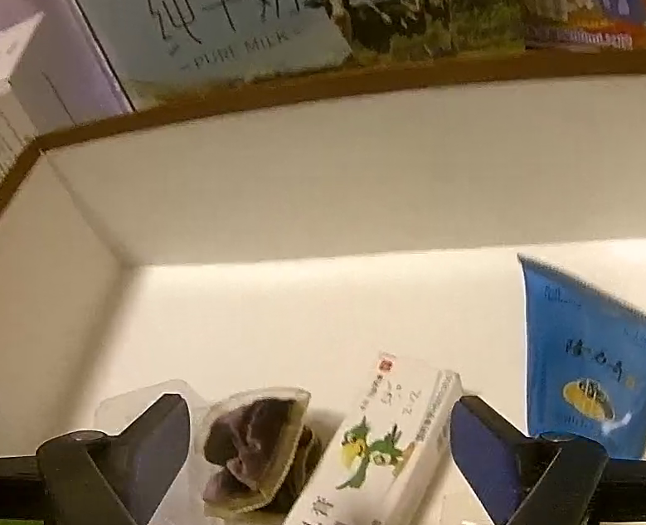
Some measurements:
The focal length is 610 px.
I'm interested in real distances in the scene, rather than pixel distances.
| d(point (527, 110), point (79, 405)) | 11.3 inches. |
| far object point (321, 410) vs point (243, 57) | Point (243, 57). |
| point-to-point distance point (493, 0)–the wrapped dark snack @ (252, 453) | 12.2 inches. |
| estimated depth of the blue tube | 5.9 inches. |
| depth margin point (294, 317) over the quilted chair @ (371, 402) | No quilted chair in this image. |
